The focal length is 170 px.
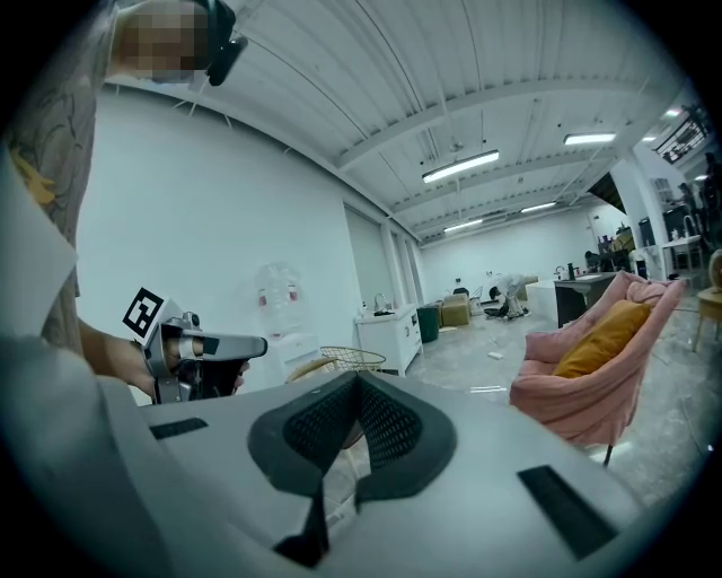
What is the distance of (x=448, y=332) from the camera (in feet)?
10.565

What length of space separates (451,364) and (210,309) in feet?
8.100

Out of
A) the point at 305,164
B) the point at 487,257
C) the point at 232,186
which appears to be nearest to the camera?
the point at 232,186

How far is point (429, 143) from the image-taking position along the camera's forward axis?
1927 mm

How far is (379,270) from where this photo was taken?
3333mm

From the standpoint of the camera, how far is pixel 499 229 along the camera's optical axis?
14.006ft

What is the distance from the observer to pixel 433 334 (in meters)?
2.917

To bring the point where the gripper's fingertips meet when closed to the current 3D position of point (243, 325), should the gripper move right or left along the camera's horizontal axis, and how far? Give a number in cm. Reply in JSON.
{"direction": "left", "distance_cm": 75.0}

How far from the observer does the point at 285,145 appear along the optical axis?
5.131 ft

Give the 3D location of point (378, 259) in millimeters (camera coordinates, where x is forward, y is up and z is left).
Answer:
(3393, 516, -374)

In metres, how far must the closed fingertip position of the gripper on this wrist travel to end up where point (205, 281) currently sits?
1.168

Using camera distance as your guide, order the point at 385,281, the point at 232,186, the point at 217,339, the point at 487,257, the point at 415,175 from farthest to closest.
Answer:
the point at 487,257 > the point at 385,281 > the point at 415,175 > the point at 232,186 > the point at 217,339

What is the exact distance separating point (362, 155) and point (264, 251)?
167.3cm

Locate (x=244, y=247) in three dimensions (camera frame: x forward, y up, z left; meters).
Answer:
(1.071, 0.264, 0.828)

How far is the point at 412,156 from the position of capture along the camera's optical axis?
2.190 m

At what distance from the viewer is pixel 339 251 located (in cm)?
200.9

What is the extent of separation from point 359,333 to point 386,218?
286.2 centimetres

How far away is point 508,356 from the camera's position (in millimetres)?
1573

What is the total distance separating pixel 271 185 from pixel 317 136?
0.936 metres

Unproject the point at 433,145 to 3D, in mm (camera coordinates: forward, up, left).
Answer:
(1946, 2024, -1070)

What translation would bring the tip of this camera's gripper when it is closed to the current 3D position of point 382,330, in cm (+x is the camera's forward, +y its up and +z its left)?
(167.7, -43.6, -25.5)

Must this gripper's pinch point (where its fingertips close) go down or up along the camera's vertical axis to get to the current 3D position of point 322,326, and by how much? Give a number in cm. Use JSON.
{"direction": "down", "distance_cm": 33.9}

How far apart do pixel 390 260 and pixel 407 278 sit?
41.48 inches

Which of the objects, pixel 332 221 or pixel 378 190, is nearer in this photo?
pixel 332 221

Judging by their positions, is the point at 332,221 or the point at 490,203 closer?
the point at 332,221

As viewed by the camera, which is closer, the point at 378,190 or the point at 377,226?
the point at 378,190

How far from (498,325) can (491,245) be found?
2924 millimetres
